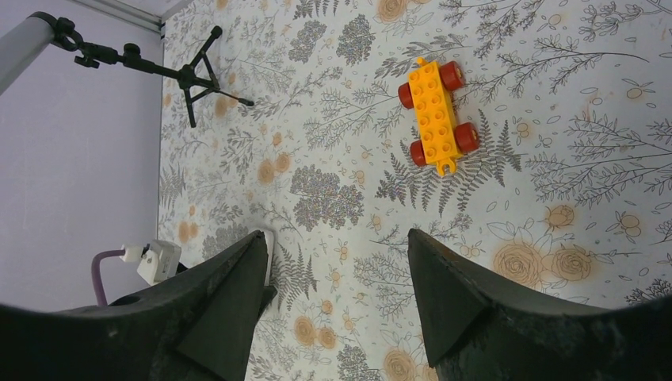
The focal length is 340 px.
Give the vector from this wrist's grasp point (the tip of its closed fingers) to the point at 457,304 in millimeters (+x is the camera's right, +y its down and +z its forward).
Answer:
(31, 9, -64)

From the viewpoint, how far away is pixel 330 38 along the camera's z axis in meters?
0.454

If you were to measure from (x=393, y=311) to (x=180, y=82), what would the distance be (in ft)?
1.607

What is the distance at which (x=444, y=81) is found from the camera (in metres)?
0.327

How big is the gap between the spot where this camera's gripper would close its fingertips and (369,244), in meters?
0.262

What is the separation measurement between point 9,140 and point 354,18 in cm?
69.7

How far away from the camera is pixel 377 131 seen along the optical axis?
1.322ft

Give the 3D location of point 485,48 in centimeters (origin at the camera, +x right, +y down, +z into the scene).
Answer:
(14.1, -14.1, 32.8)

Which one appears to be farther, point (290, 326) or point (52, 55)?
point (52, 55)

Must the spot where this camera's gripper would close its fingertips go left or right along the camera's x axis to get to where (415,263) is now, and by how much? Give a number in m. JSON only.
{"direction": "right", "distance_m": 0.030}

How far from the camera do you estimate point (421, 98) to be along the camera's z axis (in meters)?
0.338

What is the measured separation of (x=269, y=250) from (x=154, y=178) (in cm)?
47.5

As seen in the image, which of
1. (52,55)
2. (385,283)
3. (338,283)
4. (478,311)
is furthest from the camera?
(52,55)

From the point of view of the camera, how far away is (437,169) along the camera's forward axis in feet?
1.088

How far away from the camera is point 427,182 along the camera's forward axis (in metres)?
0.361

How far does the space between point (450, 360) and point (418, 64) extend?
30.9 cm

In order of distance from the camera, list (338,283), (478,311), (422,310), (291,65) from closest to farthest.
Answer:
(478,311), (422,310), (338,283), (291,65)

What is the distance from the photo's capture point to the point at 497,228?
317 mm

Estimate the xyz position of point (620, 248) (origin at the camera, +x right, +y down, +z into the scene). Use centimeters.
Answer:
(21.5, 4.2, 26.0)

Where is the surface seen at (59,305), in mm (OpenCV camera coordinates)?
(-588, 234, 711)

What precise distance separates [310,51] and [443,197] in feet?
0.919

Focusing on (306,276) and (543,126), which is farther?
(306,276)

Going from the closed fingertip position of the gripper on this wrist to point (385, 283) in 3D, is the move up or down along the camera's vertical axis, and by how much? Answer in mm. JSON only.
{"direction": "down", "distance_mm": 83}

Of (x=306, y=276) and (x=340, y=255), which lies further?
(x=306, y=276)

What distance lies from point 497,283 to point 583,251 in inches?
9.78

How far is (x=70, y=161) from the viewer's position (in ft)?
2.376

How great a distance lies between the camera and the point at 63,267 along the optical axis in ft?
2.346
